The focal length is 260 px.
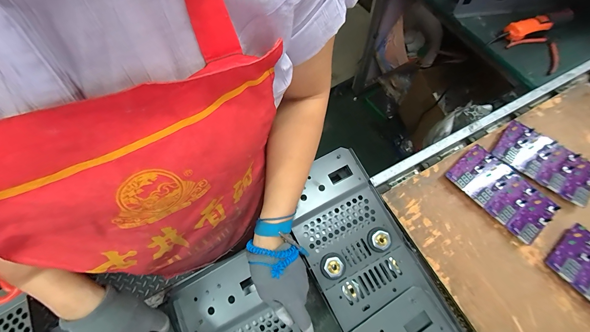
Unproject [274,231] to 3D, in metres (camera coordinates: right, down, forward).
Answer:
(-0.027, 0.085, 0.342)

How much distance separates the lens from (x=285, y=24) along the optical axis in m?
0.19

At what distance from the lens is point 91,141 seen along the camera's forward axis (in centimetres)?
17.6

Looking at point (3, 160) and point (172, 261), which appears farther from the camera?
point (172, 261)

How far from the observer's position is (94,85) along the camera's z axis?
16.6cm

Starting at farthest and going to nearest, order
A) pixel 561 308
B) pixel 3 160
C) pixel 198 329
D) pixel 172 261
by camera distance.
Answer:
pixel 561 308 → pixel 198 329 → pixel 172 261 → pixel 3 160

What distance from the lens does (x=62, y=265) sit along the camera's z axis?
0.24 m

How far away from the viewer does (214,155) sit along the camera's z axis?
8.61 inches

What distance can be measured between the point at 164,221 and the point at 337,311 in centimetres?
29.0

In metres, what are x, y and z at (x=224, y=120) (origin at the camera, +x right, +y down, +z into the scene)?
(-0.056, -0.036, 0.208)

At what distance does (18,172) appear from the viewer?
0.17m

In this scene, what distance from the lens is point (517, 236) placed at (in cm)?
49.9

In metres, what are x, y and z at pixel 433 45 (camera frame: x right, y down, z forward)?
(0.651, -0.566, 1.240)

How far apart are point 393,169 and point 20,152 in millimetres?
562

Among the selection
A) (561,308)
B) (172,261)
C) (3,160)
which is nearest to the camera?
(3,160)

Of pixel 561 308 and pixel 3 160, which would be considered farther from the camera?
pixel 561 308

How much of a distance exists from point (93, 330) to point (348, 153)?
0.41m

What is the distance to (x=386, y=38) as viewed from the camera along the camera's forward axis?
1217 millimetres

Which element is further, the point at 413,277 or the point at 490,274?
the point at 490,274

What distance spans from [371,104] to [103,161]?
1.46 metres

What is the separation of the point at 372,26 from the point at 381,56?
0.559 ft

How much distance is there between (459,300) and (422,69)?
958 millimetres

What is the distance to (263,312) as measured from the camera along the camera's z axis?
14.90 inches
